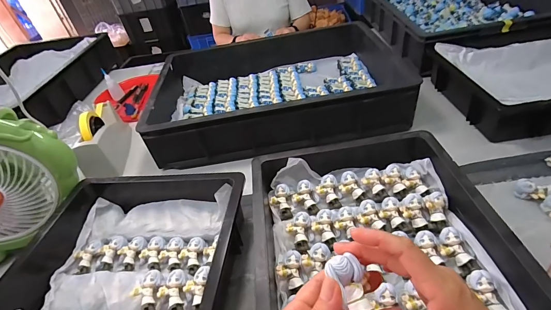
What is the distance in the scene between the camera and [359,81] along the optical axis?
0.78 meters

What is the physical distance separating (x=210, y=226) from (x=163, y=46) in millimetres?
2228

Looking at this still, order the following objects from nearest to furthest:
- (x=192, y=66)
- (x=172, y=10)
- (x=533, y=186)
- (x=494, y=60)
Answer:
(x=533, y=186) → (x=494, y=60) → (x=192, y=66) → (x=172, y=10)

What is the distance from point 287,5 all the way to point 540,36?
0.82 meters

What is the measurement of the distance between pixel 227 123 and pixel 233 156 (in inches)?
3.30

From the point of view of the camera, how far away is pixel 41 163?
47.3 cm

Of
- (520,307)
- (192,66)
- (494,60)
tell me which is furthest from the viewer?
(192,66)

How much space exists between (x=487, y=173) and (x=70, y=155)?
29.10 inches

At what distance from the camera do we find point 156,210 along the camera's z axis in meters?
0.53

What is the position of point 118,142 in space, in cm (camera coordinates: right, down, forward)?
(-37.4, -2.9, 70.6)

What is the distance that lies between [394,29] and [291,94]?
1.340 feet

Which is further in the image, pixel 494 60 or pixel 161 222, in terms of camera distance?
pixel 494 60

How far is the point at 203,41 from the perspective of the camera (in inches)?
89.21

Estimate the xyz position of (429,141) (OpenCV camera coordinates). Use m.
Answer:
(0.255, -0.023, 0.491)

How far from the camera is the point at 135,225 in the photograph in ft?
1.70

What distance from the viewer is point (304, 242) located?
43.7 cm

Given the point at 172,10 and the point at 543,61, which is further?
the point at 172,10

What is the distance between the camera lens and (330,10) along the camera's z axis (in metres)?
2.25

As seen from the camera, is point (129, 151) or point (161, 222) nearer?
point (161, 222)

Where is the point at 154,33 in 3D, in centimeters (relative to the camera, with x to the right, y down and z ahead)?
(-93.5, -93.5, 229.2)

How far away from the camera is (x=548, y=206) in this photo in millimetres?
452

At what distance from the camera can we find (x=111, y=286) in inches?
17.13

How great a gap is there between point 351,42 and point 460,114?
378 millimetres
